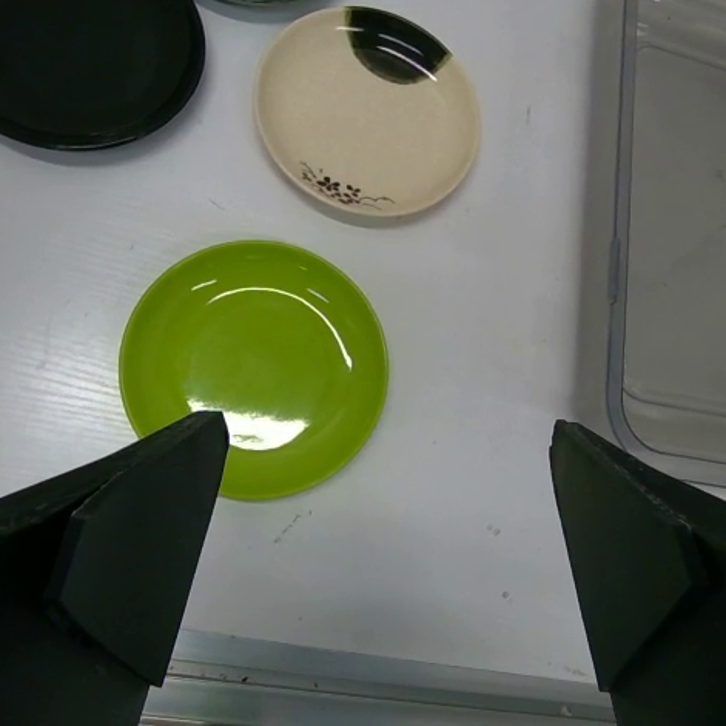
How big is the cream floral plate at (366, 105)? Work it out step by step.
True size ≈ 15.1 cm
Edges: (262, 59), (472, 164)
Size in pixels = sqrt((472 - 262)^2 + (164 - 59)^2) = 235 px
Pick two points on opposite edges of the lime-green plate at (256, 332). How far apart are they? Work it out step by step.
True size ≈ 15.1 cm
Edges: (150, 288), (364, 442)
Size in pixels = sqrt((364 - 150)^2 + (442 - 288)^2) = 264 px
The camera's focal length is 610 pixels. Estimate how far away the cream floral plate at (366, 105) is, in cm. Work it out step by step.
Distance from the camera = focal length * true size / size in pixels = 610 * 15.1 / 235 = 39.2 cm
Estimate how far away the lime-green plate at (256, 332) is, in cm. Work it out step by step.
Distance from the camera = focal length * true size / size in pixels = 610 * 15.1 / 264 = 34.9 cm
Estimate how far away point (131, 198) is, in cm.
36.0
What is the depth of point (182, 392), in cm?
34.6
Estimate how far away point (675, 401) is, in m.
0.43
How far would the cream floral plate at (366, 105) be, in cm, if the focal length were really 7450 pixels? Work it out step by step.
Distance from the camera = focal length * true size / size in pixels = 7450 * 15.1 / 235 = 478.7 cm
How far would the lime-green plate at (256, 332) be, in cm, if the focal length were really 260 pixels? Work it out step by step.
Distance from the camera = focal length * true size / size in pixels = 260 * 15.1 / 264 = 14.9 cm
